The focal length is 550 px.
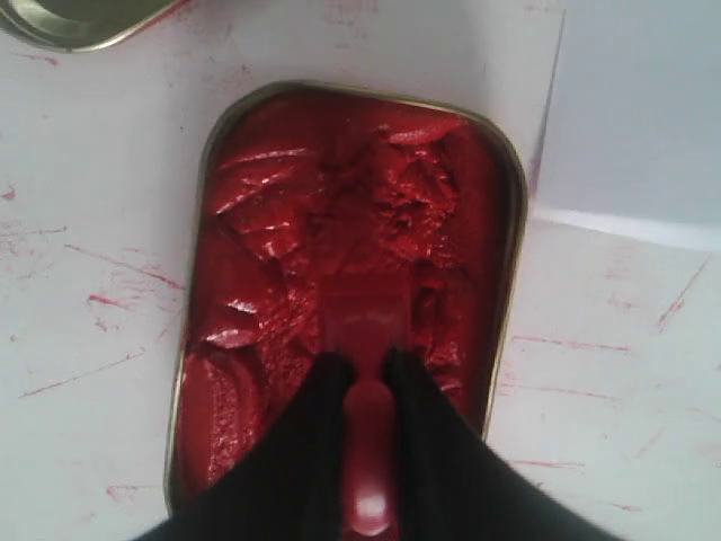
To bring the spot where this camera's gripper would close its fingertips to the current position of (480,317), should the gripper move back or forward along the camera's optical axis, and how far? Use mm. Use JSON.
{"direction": "forward", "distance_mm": 40}

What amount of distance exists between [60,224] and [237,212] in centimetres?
5.4

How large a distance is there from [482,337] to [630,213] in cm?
5.6

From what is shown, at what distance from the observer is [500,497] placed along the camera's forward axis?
0.221ft

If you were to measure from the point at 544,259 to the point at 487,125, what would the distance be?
0.043 metres

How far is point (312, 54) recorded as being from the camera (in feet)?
0.508

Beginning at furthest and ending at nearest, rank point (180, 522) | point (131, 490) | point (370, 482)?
1. point (131, 490)
2. point (370, 482)
3. point (180, 522)

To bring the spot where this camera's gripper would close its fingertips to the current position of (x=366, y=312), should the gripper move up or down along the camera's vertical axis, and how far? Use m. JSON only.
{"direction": "up", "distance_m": 0.018}

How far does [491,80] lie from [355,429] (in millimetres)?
105

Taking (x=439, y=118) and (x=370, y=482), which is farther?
(x=439, y=118)

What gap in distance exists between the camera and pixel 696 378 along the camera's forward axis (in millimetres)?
170

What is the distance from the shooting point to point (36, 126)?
0.155 m

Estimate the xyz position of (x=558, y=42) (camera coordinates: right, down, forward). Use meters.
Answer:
(0.056, -0.057, 0.157)

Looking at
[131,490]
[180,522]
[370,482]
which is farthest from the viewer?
[131,490]

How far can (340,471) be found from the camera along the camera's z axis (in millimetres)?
98

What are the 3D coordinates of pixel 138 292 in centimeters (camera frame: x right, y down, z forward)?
(-6.4, 1.4, 16.2)

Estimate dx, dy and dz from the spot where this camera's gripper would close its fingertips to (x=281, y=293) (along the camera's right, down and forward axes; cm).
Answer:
(-2.4, -1.8, 4.0)

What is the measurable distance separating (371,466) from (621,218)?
109 millimetres

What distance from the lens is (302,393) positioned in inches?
3.79

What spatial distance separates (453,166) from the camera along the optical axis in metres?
0.152

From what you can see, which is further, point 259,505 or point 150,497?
point 150,497

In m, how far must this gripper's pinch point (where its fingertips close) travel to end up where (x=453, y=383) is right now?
0.047

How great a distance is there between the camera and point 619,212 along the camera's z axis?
0.163 m

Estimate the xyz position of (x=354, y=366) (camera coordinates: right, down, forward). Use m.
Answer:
(-0.001, 0.025, 0.113)

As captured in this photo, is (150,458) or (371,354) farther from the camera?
(150,458)

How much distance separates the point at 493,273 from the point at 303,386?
77 mm

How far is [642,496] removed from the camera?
174 millimetres
